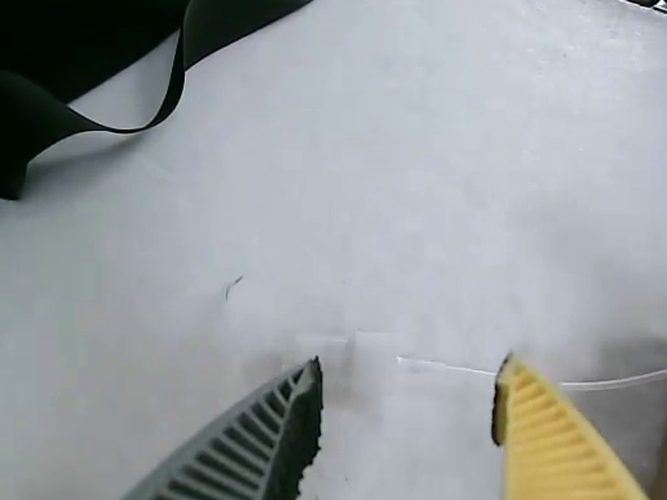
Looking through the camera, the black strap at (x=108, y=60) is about 29.8 centimetres away.
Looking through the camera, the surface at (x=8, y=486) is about 19.5 centimetres away.
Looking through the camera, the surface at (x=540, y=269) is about 24.4 centimetres away.
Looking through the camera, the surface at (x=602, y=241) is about 25.5 centimetres away.
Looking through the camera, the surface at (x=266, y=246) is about 24.5 centimetres away.
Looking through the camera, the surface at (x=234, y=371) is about 21.8 centimetres away.
